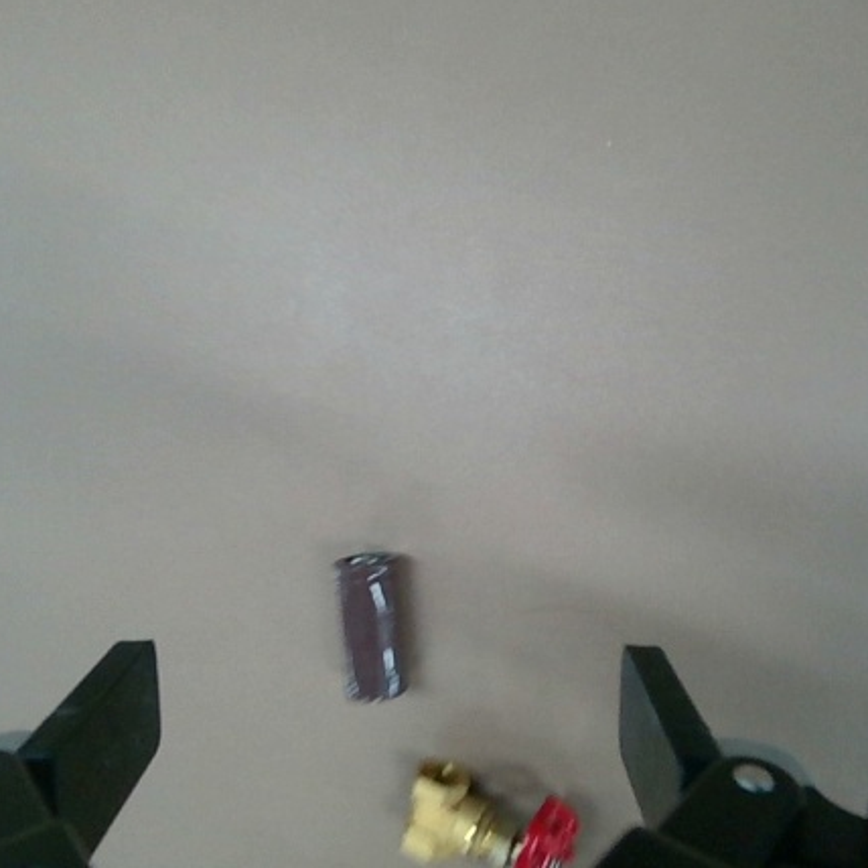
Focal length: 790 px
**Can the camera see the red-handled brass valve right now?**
yep

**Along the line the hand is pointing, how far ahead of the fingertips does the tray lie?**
I can't see the tray here.

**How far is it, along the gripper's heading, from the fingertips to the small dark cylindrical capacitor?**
7.1 inches

